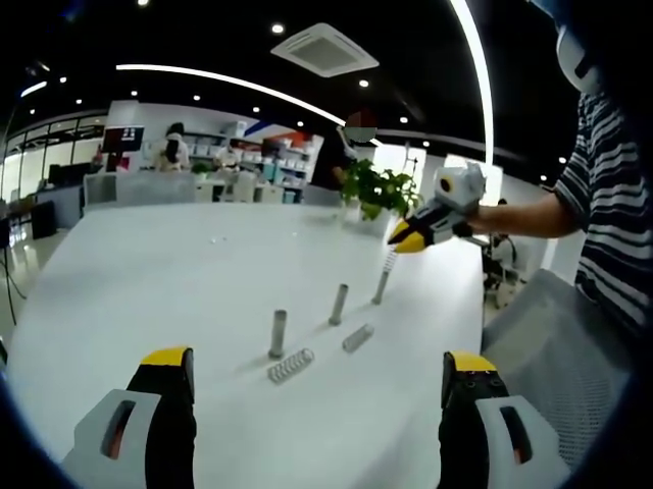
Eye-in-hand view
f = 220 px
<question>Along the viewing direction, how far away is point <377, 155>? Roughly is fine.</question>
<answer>I'd say 483 cm.</answer>
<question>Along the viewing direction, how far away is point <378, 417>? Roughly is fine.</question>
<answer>I'd say 15 cm.</answer>
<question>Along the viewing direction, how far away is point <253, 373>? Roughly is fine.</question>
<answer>I'd say 18 cm.</answer>
